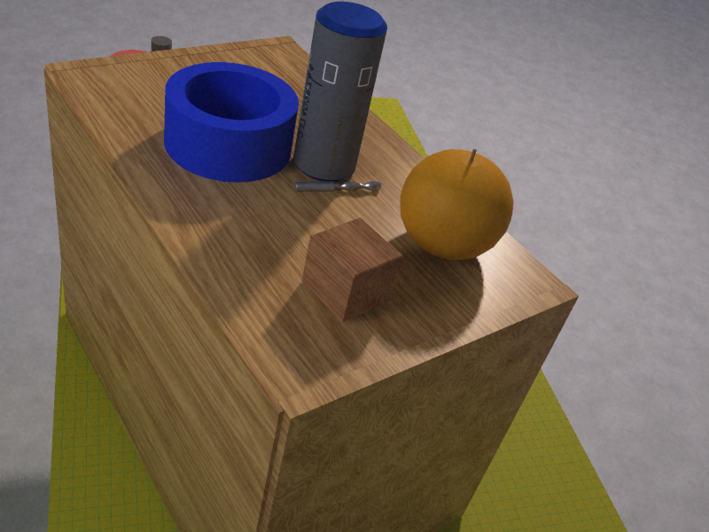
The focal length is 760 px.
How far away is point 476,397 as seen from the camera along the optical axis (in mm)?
585

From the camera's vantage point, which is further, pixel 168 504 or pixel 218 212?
pixel 168 504

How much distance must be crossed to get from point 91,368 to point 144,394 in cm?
18.0

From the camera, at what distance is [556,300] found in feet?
1.85

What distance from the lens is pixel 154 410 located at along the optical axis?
66.5cm

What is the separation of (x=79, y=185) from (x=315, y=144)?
9.09 inches

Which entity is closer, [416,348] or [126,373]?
[416,348]

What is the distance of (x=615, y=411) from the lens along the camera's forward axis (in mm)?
1927

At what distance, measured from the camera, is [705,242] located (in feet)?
8.52

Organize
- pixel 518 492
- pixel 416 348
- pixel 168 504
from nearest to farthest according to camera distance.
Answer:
pixel 416 348 < pixel 168 504 < pixel 518 492

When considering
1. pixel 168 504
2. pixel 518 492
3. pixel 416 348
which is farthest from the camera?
pixel 518 492

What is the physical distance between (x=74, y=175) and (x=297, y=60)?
9.83 inches

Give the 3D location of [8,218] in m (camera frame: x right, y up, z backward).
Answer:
(-0.934, 0.128, -2.040)

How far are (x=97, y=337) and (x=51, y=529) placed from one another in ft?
0.62

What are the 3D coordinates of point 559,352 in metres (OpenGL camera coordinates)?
(0.557, -0.235, -2.052)

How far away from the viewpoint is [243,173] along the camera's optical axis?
594 millimetres

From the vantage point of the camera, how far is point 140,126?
0.63 metres

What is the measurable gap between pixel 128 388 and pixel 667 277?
2077 mm

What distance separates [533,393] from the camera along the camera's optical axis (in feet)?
3.04

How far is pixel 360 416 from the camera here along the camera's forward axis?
19.23 inches

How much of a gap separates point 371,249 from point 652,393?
68.04 inches

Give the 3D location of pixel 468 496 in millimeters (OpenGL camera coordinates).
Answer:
(112, -227, -744)

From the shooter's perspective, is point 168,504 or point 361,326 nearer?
point 361,326
